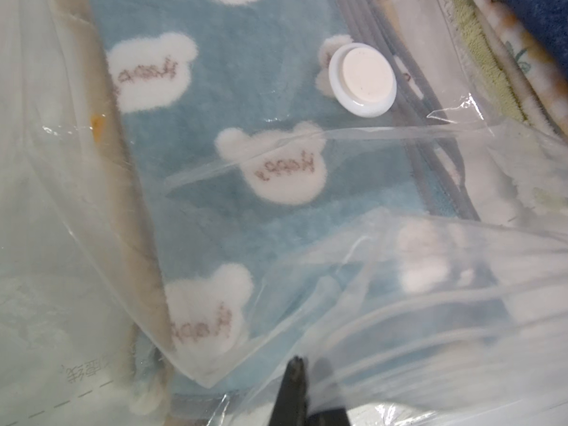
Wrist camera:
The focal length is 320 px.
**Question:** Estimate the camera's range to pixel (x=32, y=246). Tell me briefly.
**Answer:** 0.214 m.

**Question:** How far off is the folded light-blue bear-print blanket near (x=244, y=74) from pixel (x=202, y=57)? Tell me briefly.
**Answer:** 0.022 m or so.

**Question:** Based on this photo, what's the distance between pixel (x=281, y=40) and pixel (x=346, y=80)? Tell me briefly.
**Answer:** Straight line: 0.042 m.

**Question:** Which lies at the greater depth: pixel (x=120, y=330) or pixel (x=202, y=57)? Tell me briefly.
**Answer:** Pixel (x=120, y=330).

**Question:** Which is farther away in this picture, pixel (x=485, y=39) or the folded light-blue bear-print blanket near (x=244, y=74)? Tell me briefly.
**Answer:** I'd go with pixel (x=485, y=39).

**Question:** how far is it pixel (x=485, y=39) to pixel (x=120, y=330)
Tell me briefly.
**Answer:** I get 0.412 m.

